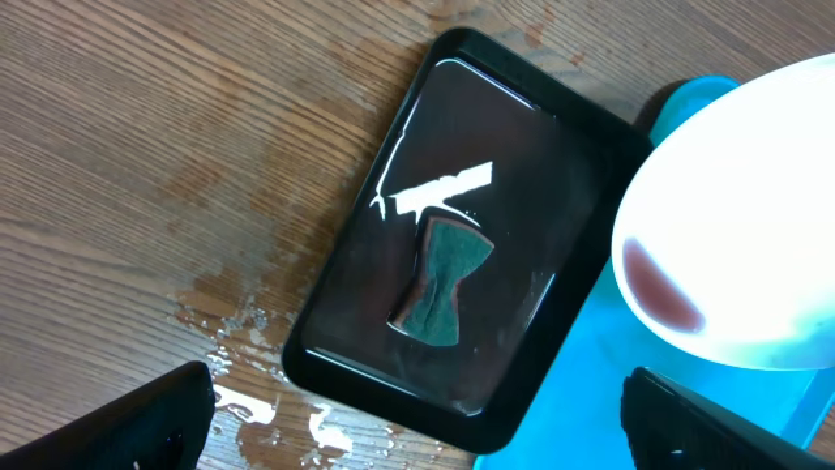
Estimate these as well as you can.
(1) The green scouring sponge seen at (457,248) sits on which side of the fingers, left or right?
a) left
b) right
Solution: b)
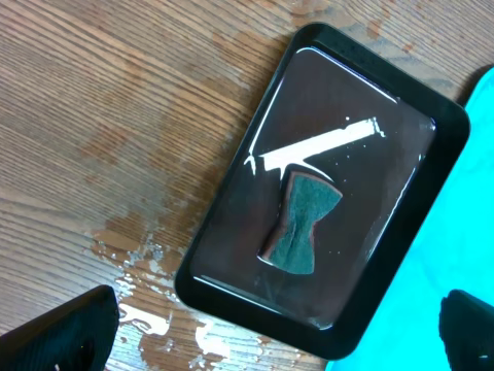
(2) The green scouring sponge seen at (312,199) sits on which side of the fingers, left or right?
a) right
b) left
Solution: a)
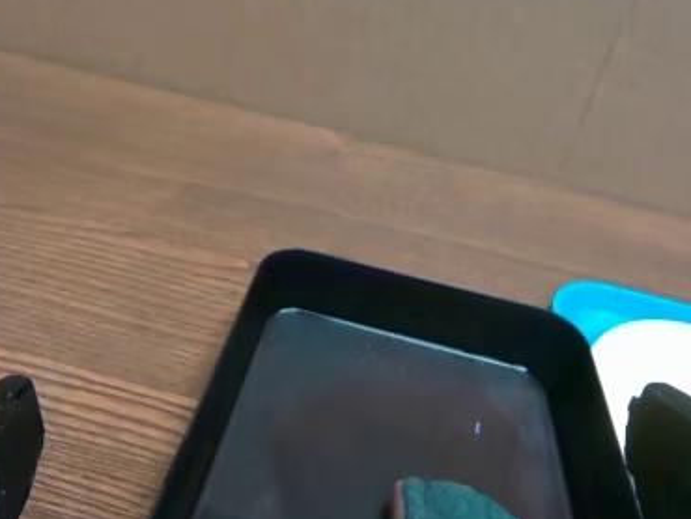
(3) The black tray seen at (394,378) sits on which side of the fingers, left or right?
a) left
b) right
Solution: b)
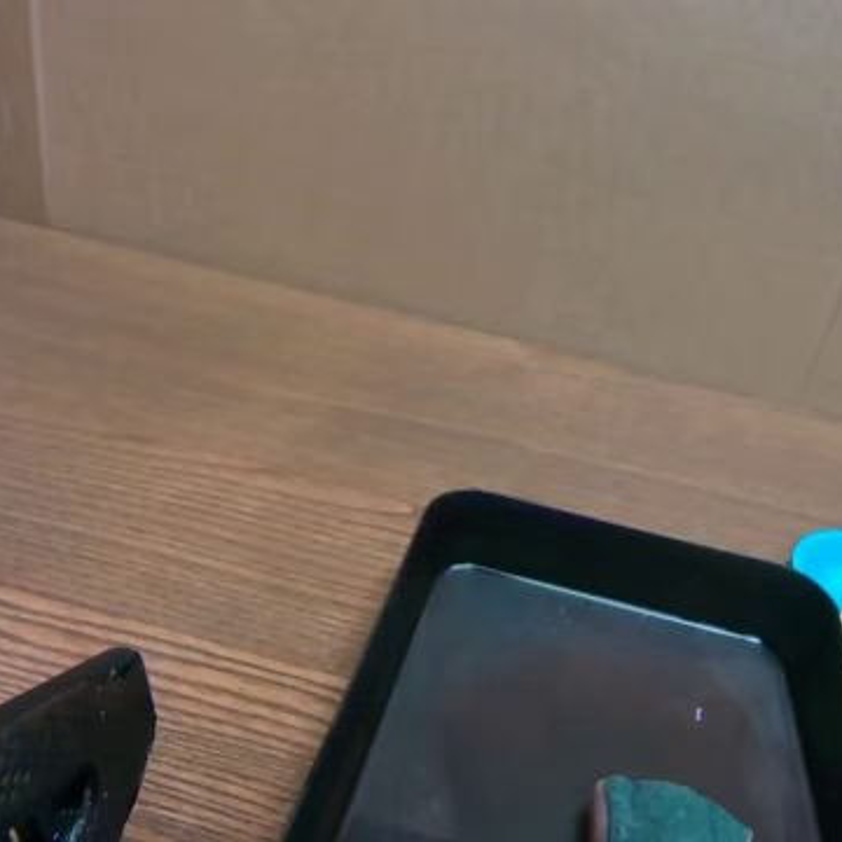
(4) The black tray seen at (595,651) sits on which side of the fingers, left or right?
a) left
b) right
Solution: b)
